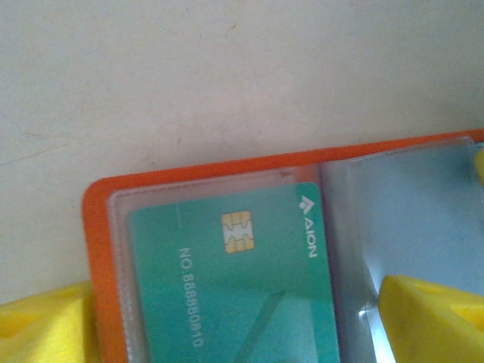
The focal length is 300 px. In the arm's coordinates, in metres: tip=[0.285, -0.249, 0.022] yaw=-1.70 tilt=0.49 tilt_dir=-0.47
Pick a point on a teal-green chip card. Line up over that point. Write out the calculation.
Teal-green chip card: at (234, 295)
Where the gripper would land: (247, 291)
Offset right in the picture ≈ -0.006 m
Offset up in the picture ≈ 0.004 m
Picture right, in the arm's axes = (cos(yaw), sin(yaw)) = (cos(-1.70), sin(-1.70)) = (-0.129, -0.992)
Picture up, in the arm's axes = (-sin(yaw), cos(yaw)) = (0.992, -0.129)
Move = offset right * picture right + offset up * picture up = -0.006 * (-0.129, -0.992) + 0.004 * (0.992, -0.129) = (0.005, 0.005) m
Target = tip + move = (0.285, -0.249) + (0.005, 0.005) = (0.290, -0.244) m
Distance to move = sqrt(0.005^2 + 0.005^2) = 0.007 m
Already lined up (within 0.02 m)? 0.007 < 0.02, so yes
